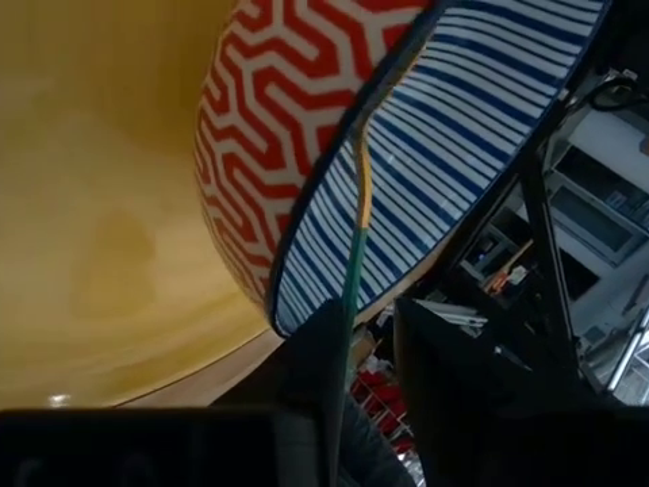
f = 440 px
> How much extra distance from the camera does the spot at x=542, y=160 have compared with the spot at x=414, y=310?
38.4 centimeters
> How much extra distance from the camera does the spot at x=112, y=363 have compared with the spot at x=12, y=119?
6.5 centimeters
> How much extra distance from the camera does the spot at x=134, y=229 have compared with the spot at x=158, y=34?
3.6 centimeters
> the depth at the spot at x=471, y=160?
15.7 centimeters
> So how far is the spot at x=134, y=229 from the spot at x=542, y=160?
47.0 centimeters
